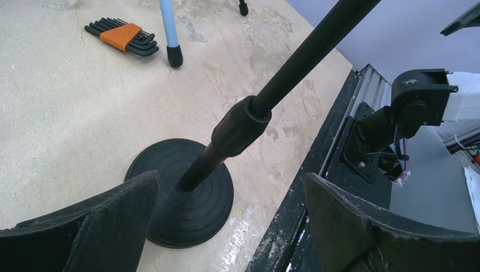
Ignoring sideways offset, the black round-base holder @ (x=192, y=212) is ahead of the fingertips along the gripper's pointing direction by 1.8 cm.
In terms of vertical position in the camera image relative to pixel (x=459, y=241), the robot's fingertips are further up.
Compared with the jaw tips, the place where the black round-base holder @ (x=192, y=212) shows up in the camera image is lower.
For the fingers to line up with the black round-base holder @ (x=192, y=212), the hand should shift 4.0 cm left.
